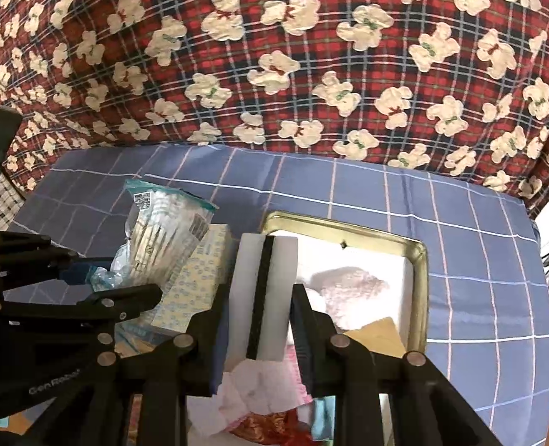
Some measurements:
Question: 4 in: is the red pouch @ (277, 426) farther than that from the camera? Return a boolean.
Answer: true

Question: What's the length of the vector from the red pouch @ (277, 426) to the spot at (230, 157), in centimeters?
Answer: 41.2 cm

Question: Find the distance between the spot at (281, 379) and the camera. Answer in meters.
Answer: 0.161 m

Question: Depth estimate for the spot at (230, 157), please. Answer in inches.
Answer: 17.5 in

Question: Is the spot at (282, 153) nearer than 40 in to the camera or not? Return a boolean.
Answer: true

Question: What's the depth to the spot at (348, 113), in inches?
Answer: 14.5 in

